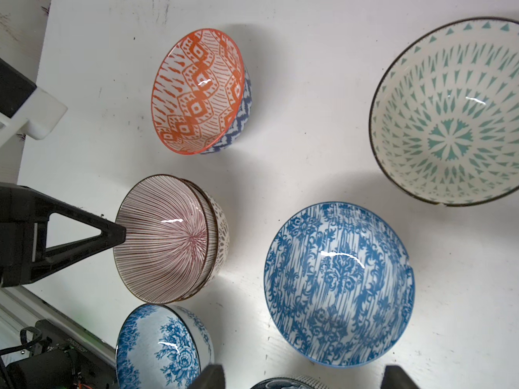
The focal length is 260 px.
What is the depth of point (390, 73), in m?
0.190
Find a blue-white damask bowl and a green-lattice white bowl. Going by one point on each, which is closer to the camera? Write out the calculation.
Blue-white damask bowl: at (338, 269), depth ≈ 24.6 cm
Green-lattice white bowl: at (472, 106), depth ≈ 21.3 cm
Compare the depths: 21.3 < 24.6
Answer: green-lattice white bowl
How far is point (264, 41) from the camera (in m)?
0.297
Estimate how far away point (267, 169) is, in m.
0.289
